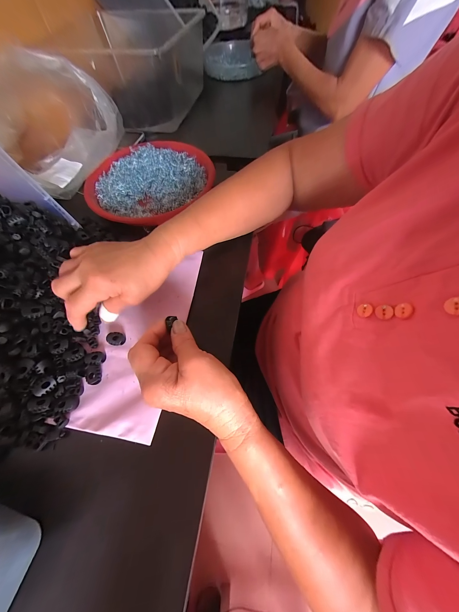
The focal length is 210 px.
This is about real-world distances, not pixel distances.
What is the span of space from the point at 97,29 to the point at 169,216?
1.923 ft

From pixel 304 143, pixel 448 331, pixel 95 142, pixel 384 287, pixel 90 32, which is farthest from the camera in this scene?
pixel 90 32

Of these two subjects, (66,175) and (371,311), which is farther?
(66,175)

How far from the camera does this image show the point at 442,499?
119 millimetres

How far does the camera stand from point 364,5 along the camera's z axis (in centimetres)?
42.5

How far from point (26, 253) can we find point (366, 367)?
0.426 m

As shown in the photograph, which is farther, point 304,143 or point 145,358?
point 304,143

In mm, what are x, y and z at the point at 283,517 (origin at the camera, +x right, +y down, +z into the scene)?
(46, 179, 177)

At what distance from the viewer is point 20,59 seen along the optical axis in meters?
0.363

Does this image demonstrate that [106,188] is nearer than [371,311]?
No

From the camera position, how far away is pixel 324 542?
0.580ft

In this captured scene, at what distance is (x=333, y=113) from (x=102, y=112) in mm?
545

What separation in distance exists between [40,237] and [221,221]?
0.263 metres

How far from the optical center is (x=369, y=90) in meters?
0.505

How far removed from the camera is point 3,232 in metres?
0.292

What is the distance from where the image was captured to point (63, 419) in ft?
0.749

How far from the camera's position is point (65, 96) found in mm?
414

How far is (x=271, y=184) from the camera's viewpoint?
0.894 feet

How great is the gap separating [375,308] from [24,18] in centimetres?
84.1

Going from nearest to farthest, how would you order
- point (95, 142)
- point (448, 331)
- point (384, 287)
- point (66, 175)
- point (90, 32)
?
point (448, 331), point (384, 287), point (66, 175), point (95, 142), point (90, 32)

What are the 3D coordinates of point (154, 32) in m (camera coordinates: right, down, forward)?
(-0.207, -0.750, 0.577)

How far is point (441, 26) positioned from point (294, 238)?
0.484 metres

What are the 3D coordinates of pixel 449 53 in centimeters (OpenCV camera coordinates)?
(16.2, -18.7, 15.5)
